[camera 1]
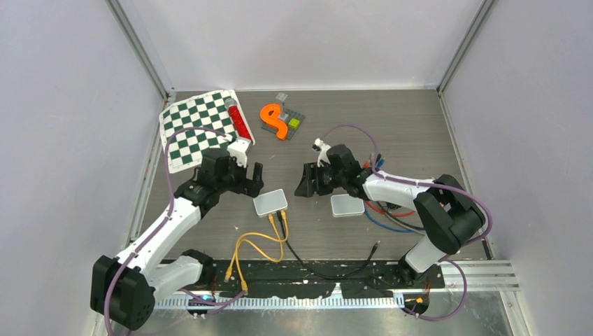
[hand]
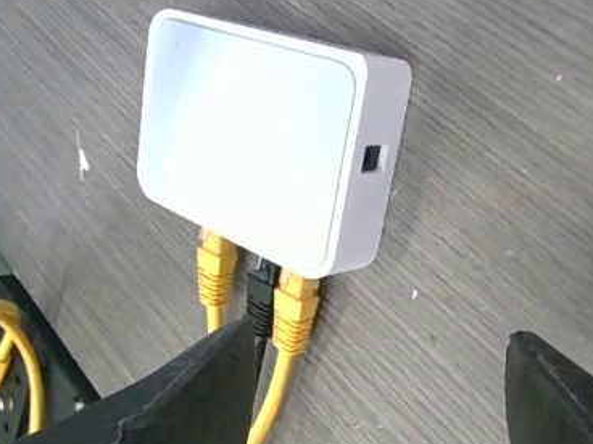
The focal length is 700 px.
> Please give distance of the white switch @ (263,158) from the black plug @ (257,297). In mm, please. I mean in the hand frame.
51 mm
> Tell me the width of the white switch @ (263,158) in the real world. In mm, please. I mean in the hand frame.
69 mm
